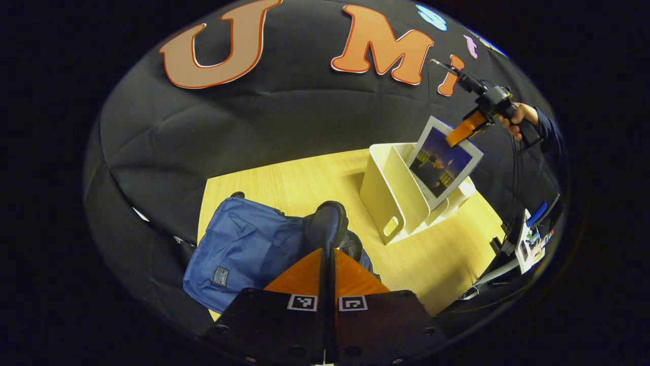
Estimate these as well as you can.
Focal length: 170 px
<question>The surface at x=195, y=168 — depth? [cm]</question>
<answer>Around 47.1cm.</answer>
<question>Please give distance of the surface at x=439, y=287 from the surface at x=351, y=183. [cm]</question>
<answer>Around 53.6cm.</answer>
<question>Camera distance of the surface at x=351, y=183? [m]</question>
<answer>Around 0.602m.</answer>
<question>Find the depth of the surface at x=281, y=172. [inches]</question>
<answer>Around 24.6in.</answer>
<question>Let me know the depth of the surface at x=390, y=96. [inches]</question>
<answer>Around 19.4in.</answer>
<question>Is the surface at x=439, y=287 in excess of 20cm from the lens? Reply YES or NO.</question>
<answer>YES.</answer>
